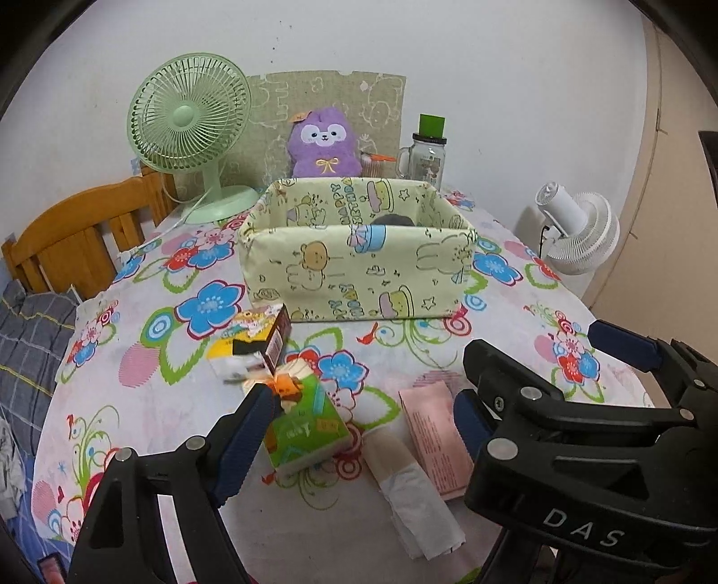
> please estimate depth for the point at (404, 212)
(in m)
approximately 0.333 metres
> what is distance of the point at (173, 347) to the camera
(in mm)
approximately 226 millimetres
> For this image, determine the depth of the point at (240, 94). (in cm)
approximately 29.7 centimetres
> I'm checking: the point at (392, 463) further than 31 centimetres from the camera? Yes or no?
no
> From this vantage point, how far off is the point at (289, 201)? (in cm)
approximately 31.2 centimetres
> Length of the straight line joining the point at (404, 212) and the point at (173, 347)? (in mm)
approximately 310 millimetres
